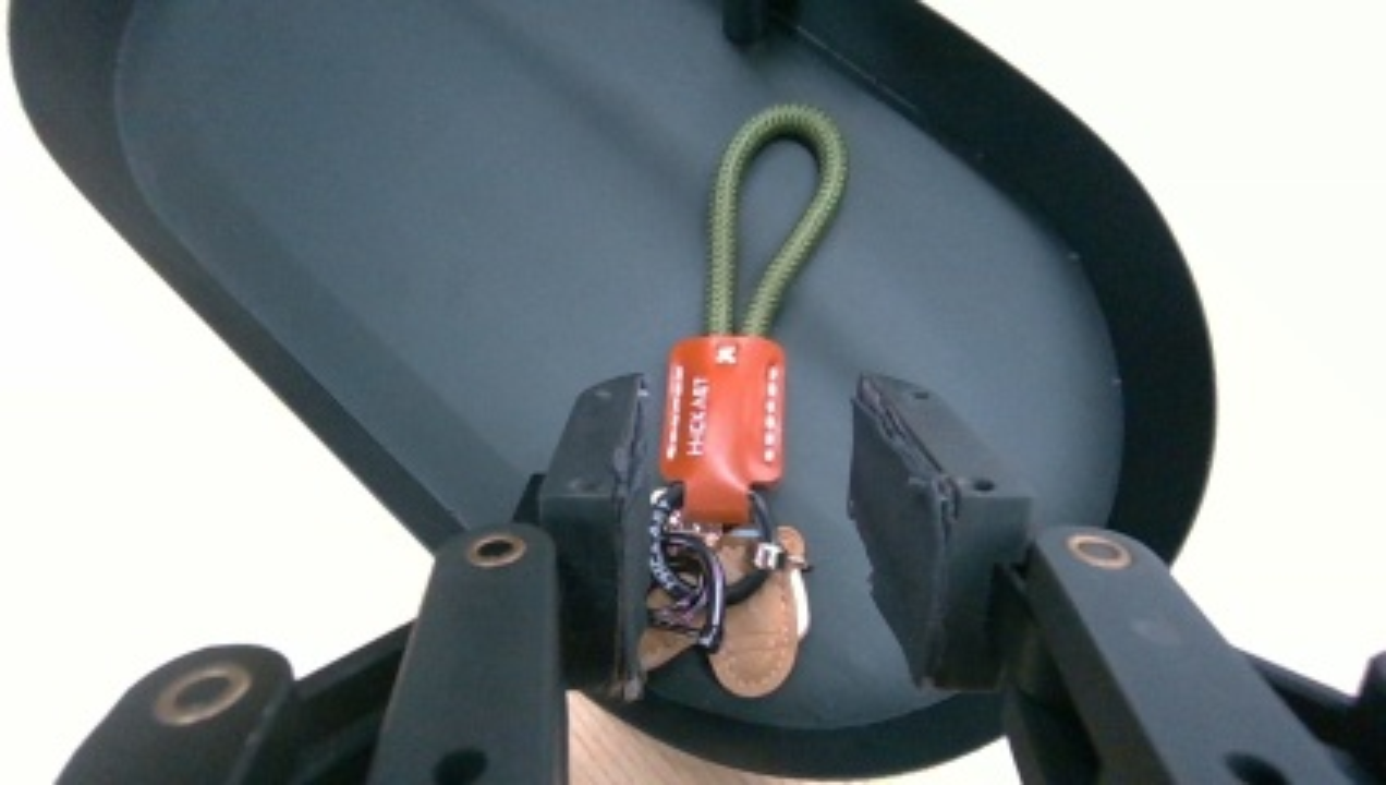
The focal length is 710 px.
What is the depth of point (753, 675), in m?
0.15
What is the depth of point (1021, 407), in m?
0.16
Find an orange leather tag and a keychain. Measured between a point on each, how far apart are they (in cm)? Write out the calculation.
Orange leather tag: at (724, 400), depth ≈ 15.2 cm
Keychain: at (730, 560), depth ≈ 15.0 cm
Gap in the image plane ≈ 3.4 cm
Depth gap = 15.2 − 15.0 = 0.2 cm
Total distance = √(gap in the image plane² + depth gap²) = √(3.4² + 0.2²) = 3.4 cm
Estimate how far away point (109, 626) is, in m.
0.16
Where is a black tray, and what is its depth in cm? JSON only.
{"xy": [400, 181], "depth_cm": 18.4}
